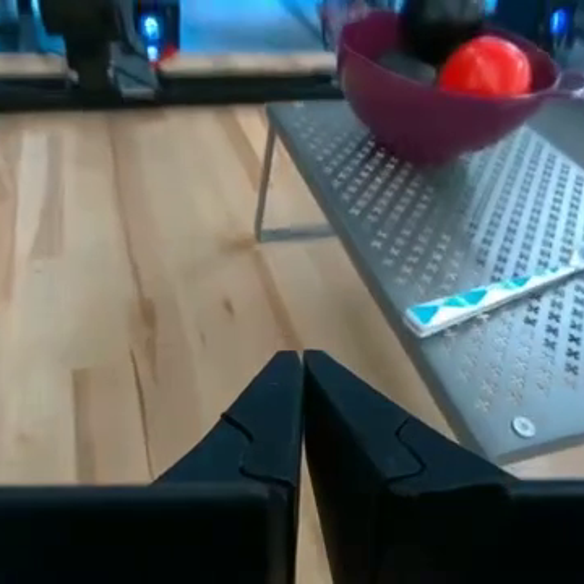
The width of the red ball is 5.3 cm.
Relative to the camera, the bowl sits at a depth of 32.8 cm.
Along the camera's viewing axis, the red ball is 32.1 cm out.
